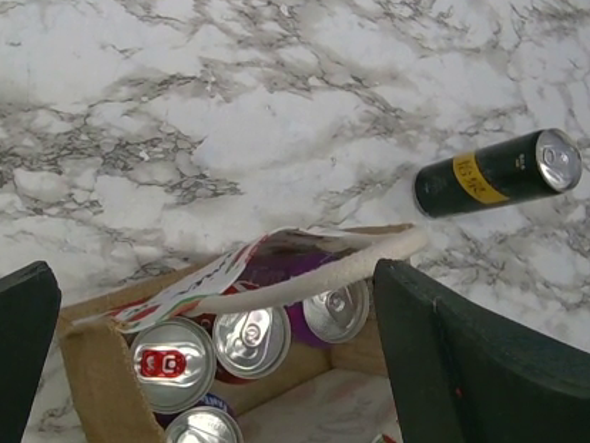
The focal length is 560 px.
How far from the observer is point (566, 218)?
0.713 m

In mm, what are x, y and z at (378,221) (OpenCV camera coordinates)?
(80, 0, 559)

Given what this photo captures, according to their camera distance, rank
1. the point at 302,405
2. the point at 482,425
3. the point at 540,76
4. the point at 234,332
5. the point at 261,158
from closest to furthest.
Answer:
the point at 482,425 → the point at 234,332 → the point at 302,405 → the point at 261,158 → the point at 540,76

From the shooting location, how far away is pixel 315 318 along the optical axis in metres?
0.369

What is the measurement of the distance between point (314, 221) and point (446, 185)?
131mm

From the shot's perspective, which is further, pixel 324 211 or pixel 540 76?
pixel 540 76

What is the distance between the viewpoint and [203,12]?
0.483m

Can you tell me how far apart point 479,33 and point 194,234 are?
17.15 inches

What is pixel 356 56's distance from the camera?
0.570 metres

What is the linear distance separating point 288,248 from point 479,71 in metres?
0.421

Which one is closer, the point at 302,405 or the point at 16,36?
the point at 16,36

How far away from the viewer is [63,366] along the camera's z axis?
393 mm

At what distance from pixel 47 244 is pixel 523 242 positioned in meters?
0.519

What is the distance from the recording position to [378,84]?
22.84 inches

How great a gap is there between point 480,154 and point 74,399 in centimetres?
39.0

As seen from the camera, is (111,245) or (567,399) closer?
(567,399)

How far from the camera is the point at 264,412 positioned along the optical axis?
45.1 centimetres

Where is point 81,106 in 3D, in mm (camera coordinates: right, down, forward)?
(-166, -90, 419)

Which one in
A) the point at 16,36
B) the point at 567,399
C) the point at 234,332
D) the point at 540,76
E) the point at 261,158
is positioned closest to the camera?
the point at 567,399

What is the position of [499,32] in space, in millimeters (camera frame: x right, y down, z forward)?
(246, -229, 690)

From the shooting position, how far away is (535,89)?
713mm

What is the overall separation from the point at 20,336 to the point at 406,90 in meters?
0.538

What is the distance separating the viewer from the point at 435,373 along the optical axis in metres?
0.108
